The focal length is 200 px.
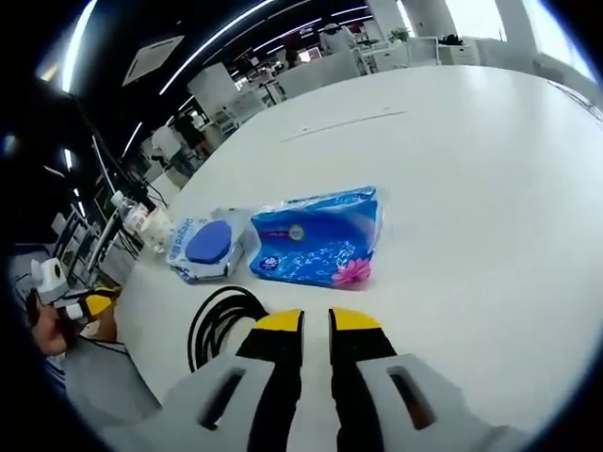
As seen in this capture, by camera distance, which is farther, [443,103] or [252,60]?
[252,60]

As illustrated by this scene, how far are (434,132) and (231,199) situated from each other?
1.244 feet

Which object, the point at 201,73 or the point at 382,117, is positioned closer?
the point at 382,117

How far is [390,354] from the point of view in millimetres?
61

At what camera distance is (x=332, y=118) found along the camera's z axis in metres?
0.438

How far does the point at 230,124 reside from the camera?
10.729ft

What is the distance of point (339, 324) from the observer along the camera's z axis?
0.088 m

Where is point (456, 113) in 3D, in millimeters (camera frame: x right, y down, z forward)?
(274, -202, 259)

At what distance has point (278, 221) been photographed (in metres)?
0.206

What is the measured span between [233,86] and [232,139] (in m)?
4.138

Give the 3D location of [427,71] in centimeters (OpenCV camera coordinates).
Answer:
(46.6, -59.9, 52.3)

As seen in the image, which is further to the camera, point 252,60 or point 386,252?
point 252,60

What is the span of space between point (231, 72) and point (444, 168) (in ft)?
16.549

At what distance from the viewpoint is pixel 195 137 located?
363.6 centimetres

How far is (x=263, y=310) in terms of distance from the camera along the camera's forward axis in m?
0.162

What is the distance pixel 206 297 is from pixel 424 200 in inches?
10.92

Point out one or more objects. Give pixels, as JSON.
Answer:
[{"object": "cable", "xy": [219, 322]}]

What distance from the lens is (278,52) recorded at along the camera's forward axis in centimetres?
306.9
